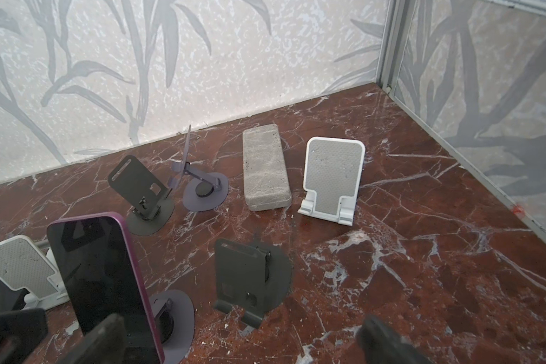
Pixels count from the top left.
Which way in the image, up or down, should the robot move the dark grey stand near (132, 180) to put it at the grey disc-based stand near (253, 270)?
down
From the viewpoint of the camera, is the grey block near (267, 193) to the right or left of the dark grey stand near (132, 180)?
right
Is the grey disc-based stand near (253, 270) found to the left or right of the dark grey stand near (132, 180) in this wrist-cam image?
right
